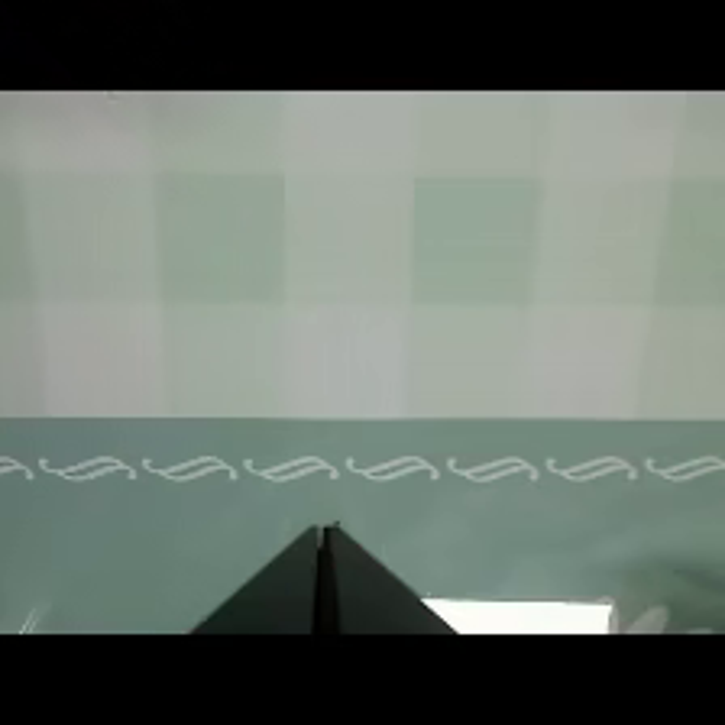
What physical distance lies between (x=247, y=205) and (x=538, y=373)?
119 millimetres

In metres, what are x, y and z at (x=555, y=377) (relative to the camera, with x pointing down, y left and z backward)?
(-0.009, -0.087, -0.270)

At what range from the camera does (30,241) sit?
243mm

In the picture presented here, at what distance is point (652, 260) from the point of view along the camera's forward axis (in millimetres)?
257

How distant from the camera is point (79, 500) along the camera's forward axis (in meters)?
0.278

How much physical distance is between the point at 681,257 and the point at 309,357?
0.133m

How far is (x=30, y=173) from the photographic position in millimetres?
236

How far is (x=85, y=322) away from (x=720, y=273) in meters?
0.220

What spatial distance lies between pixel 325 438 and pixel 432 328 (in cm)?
5.6

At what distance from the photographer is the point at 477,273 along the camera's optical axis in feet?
0.834

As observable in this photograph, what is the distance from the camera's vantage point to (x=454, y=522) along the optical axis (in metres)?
0.290

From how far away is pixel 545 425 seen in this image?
27.4cm

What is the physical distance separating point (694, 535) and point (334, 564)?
0.194m

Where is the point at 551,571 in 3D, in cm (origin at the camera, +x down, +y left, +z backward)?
(6.7, -9.5, -29.6)

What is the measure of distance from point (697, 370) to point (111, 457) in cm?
21.7

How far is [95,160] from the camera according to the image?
0.772 ft

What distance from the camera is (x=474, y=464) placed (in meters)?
0.281

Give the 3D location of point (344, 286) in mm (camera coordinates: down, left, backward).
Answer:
(-40, -10, -253)
